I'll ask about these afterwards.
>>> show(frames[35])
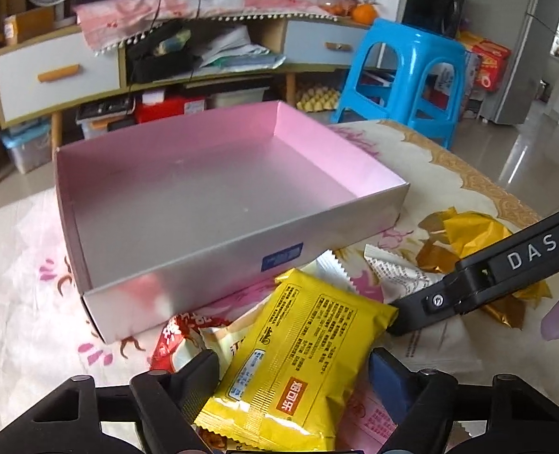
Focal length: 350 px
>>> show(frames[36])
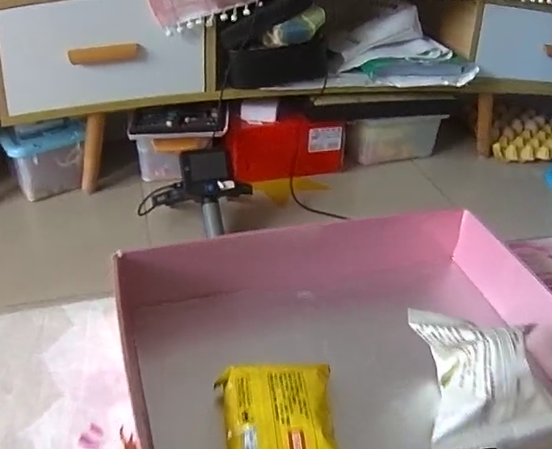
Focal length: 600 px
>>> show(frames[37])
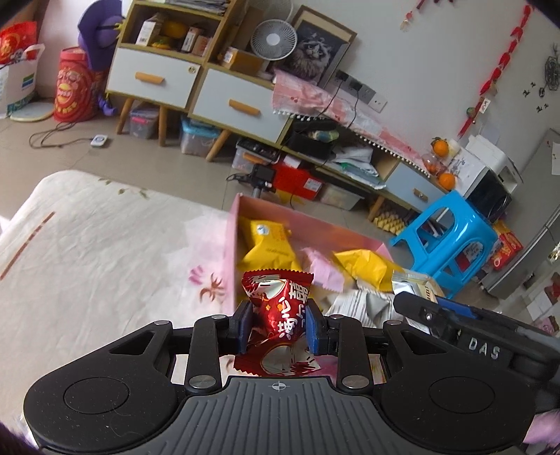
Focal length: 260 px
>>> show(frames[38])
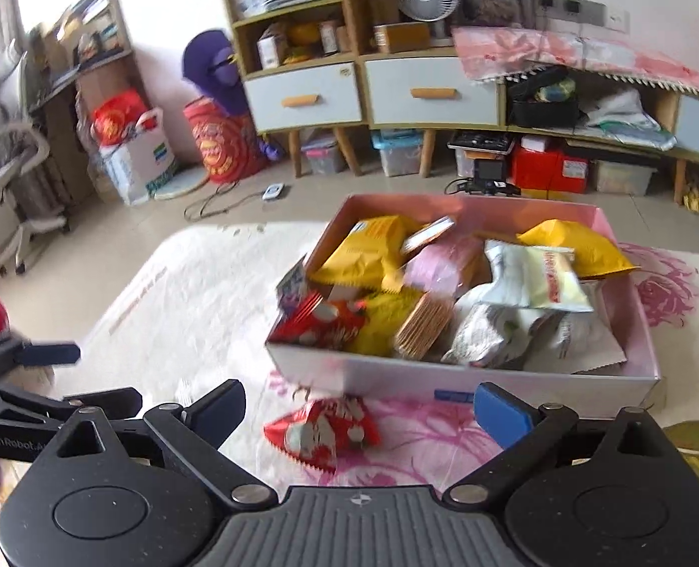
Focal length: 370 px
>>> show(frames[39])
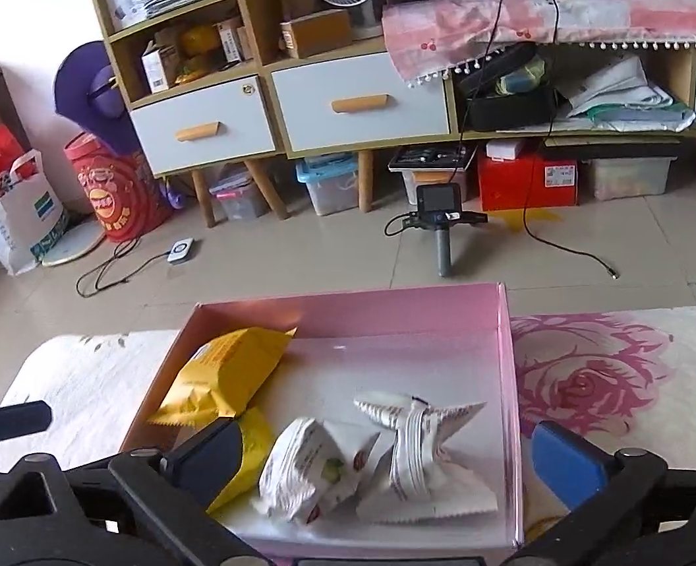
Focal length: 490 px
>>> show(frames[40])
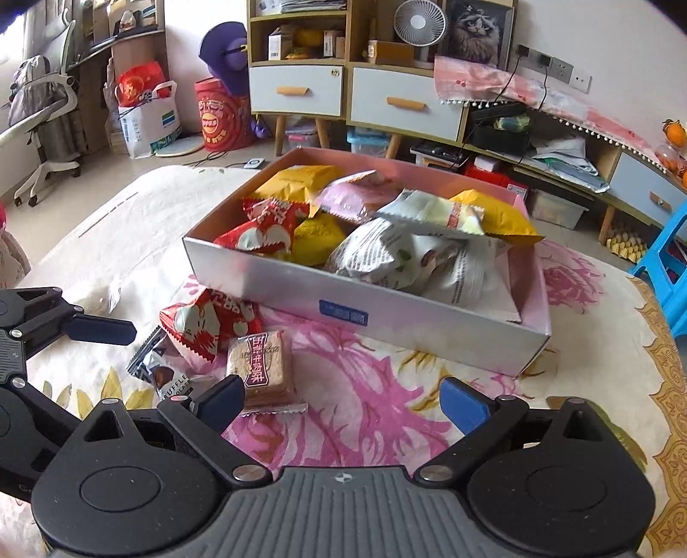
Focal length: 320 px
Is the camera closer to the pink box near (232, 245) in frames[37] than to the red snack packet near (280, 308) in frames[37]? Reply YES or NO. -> NO.
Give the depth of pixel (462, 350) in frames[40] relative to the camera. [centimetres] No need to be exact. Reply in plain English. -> The depth is 19 centimetres.
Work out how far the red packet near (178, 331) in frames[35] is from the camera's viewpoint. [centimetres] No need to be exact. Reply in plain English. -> It's roughly 16 centimetres from the lens.
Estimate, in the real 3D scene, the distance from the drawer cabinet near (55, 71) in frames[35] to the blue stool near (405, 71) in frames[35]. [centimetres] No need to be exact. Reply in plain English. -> It comes to 103 centimetres.
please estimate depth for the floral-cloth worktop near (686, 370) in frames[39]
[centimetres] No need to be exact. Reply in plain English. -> About 28 centimetres from the camera.
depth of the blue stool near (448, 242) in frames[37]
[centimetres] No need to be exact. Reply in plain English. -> It's roughly 98 centimetres from the lens.
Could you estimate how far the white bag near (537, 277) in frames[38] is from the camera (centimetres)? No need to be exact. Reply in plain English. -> Maybe 20 centimetres.
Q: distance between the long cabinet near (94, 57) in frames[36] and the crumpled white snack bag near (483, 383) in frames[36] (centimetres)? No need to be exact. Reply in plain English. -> Roughly 89 centimetres.
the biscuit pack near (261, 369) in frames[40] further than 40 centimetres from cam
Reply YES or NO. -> NO.
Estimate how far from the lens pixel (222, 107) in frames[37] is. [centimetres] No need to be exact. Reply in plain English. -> I'd say 88 centimetres.
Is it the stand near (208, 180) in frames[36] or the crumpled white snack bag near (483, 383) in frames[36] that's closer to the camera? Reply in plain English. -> It's the crumpled white snack bag.
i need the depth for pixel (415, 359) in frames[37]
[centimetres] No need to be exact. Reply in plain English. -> Roughly 6 centimetres.
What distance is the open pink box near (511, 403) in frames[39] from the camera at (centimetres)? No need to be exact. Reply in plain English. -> Roughly 26 centimetres from the viewpoint.
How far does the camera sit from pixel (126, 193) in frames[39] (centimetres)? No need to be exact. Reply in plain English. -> Pixel (126, 193) in frames[39] sits about 134 centimetres away.
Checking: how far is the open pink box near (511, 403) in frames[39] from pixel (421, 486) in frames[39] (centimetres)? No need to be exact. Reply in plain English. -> Roughly 7 centimetres in a straight line.
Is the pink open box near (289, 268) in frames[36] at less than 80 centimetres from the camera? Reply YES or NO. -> YES.
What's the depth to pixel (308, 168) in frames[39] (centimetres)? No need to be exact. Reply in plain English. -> I'd estimate 118 centimetres.
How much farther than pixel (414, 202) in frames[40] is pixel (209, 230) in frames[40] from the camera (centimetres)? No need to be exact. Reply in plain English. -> My estimate is 5 centimetres.
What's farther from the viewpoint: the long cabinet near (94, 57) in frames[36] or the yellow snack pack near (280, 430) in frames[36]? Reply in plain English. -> The long cabinet is further away.
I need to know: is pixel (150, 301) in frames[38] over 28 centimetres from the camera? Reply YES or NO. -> YES.
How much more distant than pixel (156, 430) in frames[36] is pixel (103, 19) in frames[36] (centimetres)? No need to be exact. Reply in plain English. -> 65 centimetres.
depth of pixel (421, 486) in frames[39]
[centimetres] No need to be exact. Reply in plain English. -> 24 centimetres.
